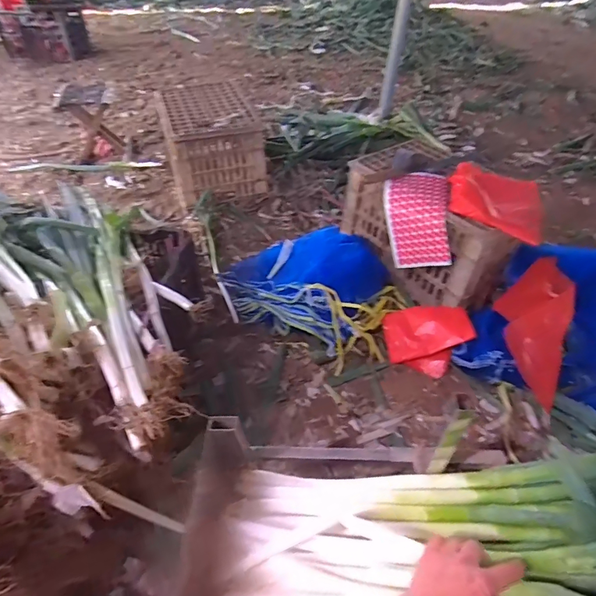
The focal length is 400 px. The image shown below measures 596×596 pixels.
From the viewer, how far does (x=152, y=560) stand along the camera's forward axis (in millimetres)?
751

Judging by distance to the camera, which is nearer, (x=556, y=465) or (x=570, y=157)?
(x=556, y=465)

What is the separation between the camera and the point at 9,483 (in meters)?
0.566

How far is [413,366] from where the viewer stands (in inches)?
41.50

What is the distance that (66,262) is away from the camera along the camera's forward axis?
86.0cm

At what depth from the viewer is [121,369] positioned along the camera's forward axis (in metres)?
0.662

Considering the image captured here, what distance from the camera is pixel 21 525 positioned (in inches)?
21.77

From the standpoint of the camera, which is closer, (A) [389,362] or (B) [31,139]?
(A) [389,362]

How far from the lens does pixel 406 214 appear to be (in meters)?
1.075

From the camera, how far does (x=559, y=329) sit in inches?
39.59

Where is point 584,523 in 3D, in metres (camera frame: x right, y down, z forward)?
(0.394, 0.310, 0.552)

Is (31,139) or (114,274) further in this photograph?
(31,139)

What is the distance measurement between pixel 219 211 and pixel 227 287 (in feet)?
1.373

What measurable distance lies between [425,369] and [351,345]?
198mm

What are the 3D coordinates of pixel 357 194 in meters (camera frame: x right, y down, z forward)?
(0.182, -0.318, 1.239)

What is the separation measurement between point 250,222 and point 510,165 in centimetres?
132.7

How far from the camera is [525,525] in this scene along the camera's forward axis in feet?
1.925

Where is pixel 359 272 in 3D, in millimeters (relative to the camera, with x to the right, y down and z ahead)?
(179, -73, 1161)

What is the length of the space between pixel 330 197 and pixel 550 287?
2.735 ft

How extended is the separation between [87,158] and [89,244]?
3.720ft

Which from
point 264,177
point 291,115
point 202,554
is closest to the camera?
point 202,554

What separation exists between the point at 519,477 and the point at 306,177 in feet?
4.399

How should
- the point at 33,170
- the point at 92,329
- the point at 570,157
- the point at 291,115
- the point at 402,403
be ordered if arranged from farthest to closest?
the point at 291,115 → the point at 570,157 → the point at 33,170 → the point at 402,403 → the point at 92,329
